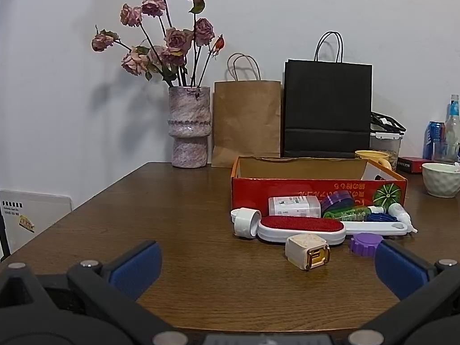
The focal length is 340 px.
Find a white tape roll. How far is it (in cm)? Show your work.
Location: (245, 218)
Opposite edges: (245, 208), (245, 238)
Apparent size = 238 - 208 = 30 px
Actual size: about 4.5 cm
Distance from the camera = focal length * actual size / apparent size = 340 * 4.5 / 30 = 51.0 cm
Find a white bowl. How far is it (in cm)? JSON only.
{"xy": [441, 182], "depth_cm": 71.5}
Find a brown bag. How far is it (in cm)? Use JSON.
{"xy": [247, 107], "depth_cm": 99.2}
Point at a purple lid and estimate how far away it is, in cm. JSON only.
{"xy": [364, 244], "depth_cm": 45.0}
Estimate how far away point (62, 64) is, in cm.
100.9
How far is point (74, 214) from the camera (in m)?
0.541
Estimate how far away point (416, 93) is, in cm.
104.8
